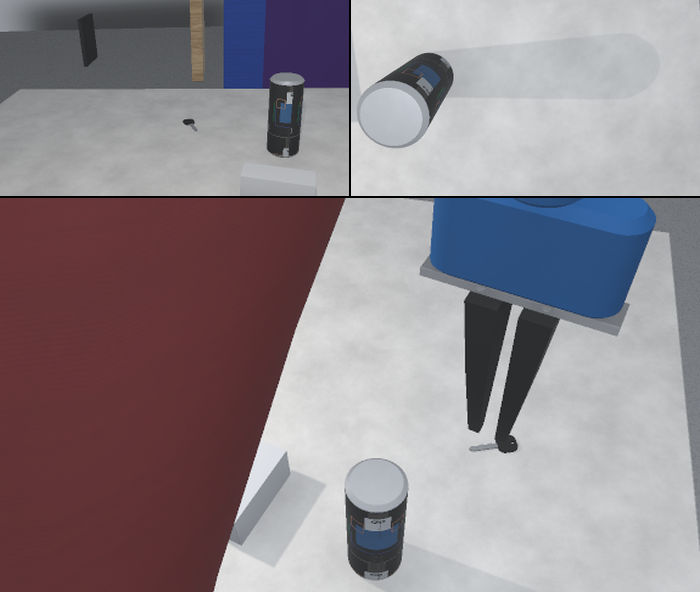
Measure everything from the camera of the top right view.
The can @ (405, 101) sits 22 centimetres from the camera.
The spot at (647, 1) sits 34 centimetres from the camera.
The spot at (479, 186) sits 39 centimetres from the camera.
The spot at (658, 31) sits 35 centimetres from the camera.
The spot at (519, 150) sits 38 centimetres from the camera.
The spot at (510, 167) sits 39 centimetres from the camera.
